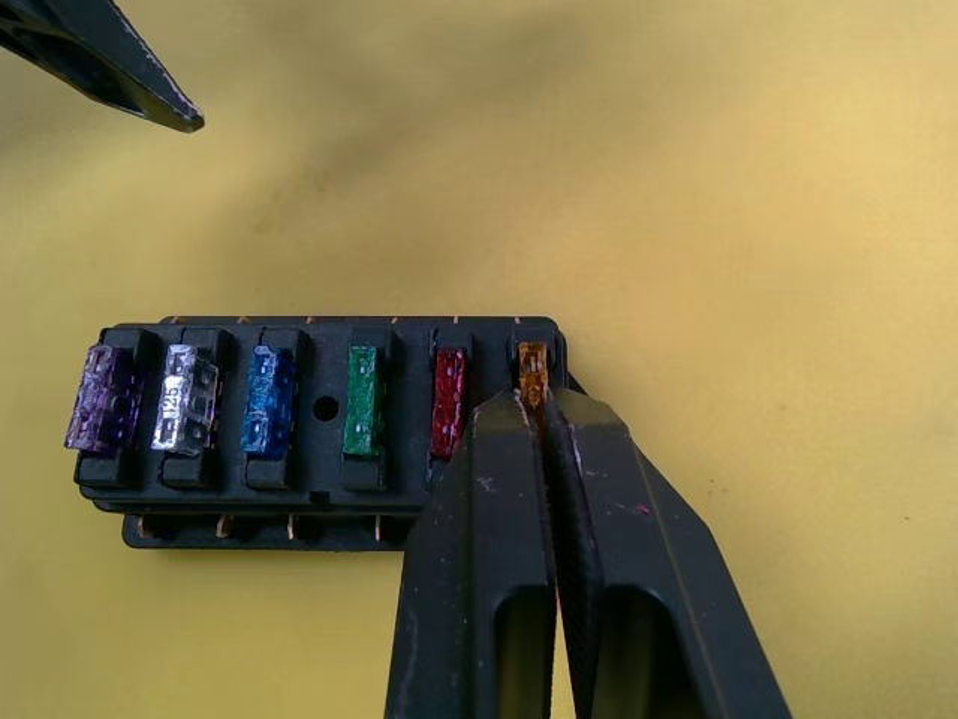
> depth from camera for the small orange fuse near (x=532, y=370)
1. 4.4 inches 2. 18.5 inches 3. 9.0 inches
1
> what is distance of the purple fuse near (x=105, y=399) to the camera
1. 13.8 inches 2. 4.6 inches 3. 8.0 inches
2
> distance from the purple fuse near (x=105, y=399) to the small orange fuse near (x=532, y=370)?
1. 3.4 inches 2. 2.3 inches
1
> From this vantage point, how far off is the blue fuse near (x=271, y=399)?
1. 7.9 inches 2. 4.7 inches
2
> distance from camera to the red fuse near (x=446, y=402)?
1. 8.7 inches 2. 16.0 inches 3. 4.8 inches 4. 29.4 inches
3
